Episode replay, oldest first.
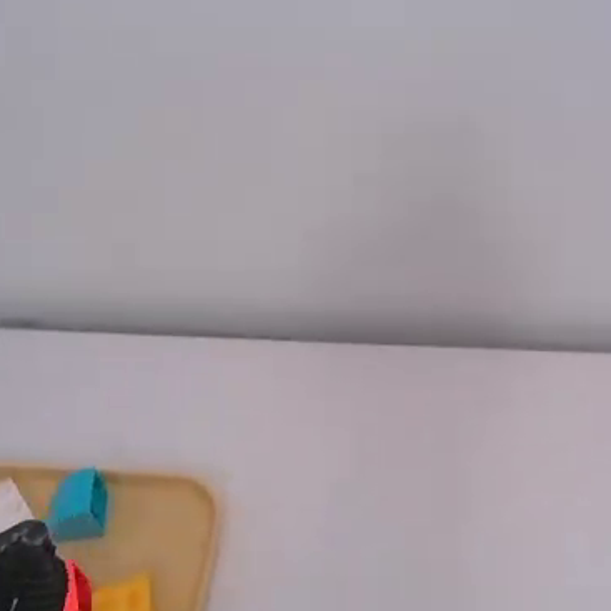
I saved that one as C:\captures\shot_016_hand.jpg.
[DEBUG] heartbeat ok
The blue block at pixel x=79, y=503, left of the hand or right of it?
In the photo, the blue block at pixel x=79, y=503 is found to the left of the gripper.
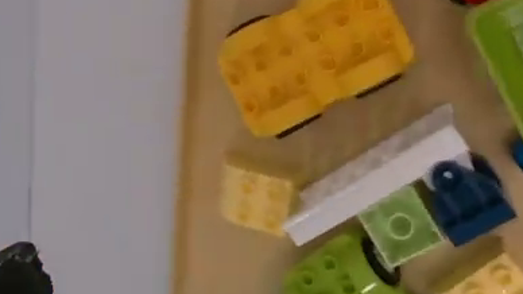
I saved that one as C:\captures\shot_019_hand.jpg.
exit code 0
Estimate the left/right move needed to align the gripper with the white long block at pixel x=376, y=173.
The left/right gap between the gripper fingers and the white long block at pixel x=376, y=173 measures 0.038 metres to the right.
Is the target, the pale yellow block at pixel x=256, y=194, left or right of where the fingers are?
Relative to my fingers, the pale yellow block at pixel x=256, y=194 is on my left.
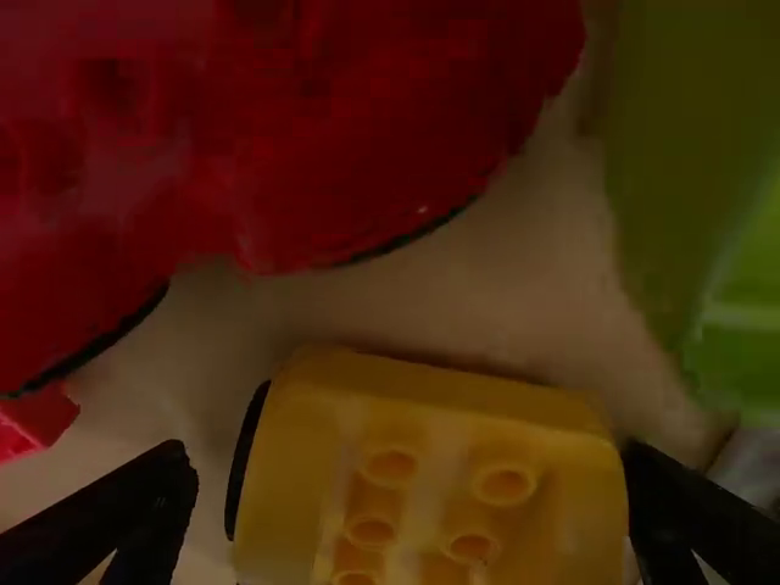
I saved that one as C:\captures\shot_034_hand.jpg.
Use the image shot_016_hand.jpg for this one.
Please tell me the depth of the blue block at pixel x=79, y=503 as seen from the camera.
The blue block at pixel x=79, y=503 sits 0.396 metres from the camera.
